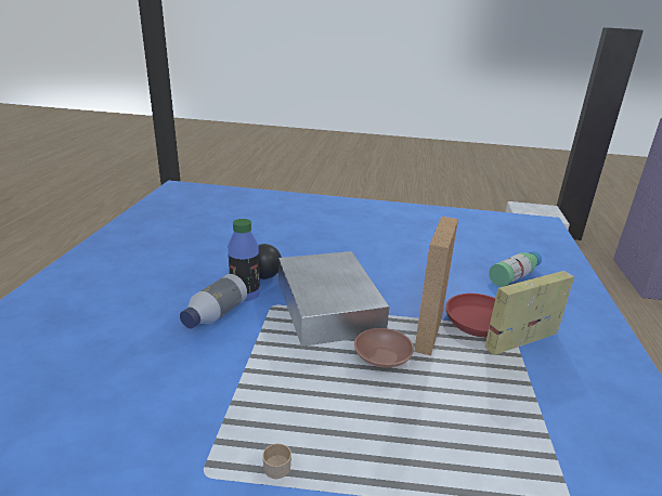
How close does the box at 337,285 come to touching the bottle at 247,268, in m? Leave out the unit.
0.037
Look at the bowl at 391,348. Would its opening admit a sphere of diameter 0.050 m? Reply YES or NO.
YES.
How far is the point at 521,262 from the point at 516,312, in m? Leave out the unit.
0.243
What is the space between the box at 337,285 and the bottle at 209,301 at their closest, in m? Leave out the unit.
0.064
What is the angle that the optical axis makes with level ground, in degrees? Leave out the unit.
26
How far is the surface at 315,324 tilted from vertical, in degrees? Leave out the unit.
0
